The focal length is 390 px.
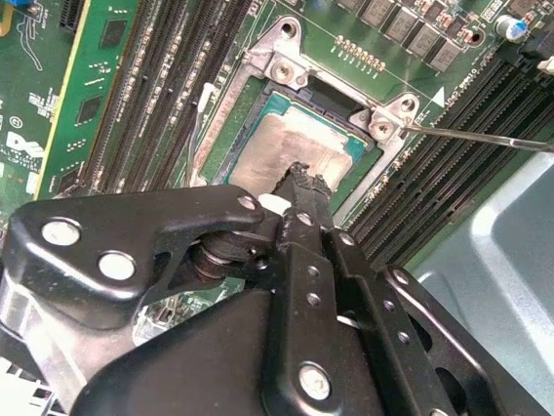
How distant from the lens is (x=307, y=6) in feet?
0.450

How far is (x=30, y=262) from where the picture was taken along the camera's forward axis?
6.2 cm

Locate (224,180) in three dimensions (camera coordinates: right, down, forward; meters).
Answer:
(-0.023, -0.012, 0.172)

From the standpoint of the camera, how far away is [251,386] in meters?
0.062

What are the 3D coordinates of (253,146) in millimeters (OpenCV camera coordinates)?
(-10, -25, 161)

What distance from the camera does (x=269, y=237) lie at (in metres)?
0.110

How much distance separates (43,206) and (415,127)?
13.0 cm

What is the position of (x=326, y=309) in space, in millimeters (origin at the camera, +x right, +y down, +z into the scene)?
(10, 21, 81)

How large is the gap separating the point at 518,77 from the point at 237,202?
120 mm

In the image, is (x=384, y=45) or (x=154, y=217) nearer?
(x=154, y=217)

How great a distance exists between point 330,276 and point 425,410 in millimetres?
35

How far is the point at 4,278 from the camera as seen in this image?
0.065 m

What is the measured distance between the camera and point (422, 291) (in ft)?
0.385

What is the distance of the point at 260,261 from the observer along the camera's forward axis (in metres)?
0.111

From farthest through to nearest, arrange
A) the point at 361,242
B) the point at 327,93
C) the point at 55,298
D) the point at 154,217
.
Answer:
the point at 361,242 → the point at 327,93 → the point at 154,217 → the point at 55,298

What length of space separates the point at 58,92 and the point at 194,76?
57 mm

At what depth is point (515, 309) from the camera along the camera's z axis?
14.9 cm

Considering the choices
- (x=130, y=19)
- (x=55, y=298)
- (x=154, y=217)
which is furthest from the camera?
(x=130, y=19)

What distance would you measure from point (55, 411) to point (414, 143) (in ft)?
0.841

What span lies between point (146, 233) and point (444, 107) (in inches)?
5.16

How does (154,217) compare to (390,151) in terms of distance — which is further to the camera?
(390,151)

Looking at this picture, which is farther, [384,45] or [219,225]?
[384,45]

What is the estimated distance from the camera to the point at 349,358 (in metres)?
0.080
